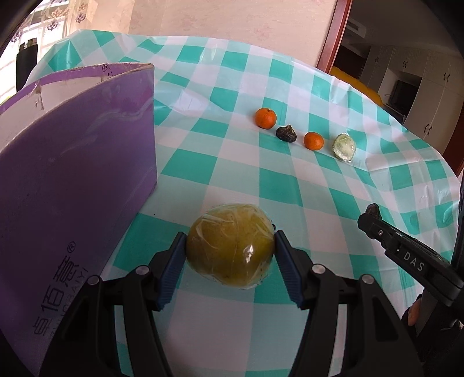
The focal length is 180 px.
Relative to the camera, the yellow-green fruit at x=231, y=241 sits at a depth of 10.0 centimeters.
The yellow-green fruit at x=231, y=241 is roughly 5.4 centimeters across.
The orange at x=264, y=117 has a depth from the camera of 31.9 centimeters.
